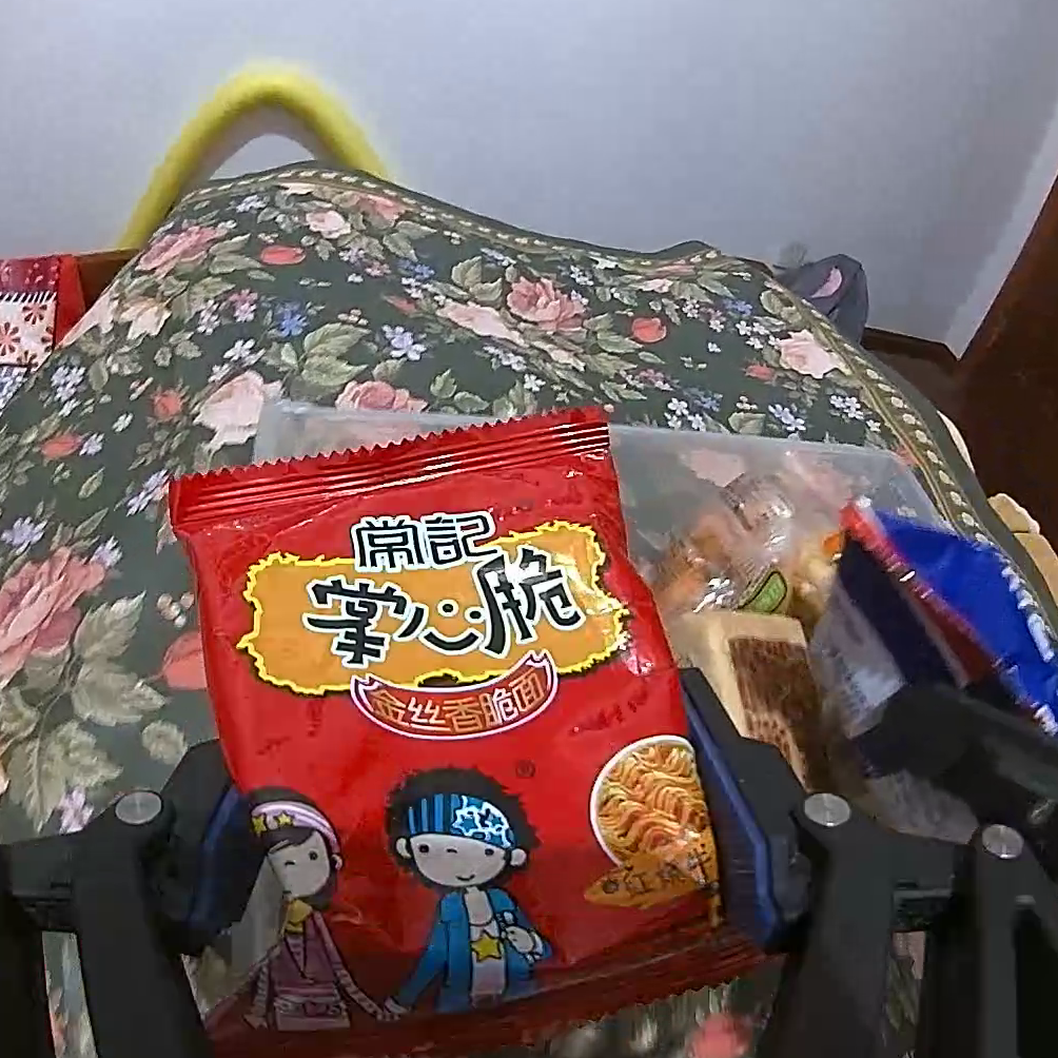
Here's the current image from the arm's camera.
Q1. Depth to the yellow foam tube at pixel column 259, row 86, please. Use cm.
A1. About 95.4 cm.

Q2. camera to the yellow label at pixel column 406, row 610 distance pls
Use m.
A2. I'd estimate 0.103 m.

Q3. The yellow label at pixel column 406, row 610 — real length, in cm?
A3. My estimate is 5.9 cm.

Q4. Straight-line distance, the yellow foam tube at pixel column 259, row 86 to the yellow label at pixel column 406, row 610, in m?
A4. Around 1.237 m, point to point.

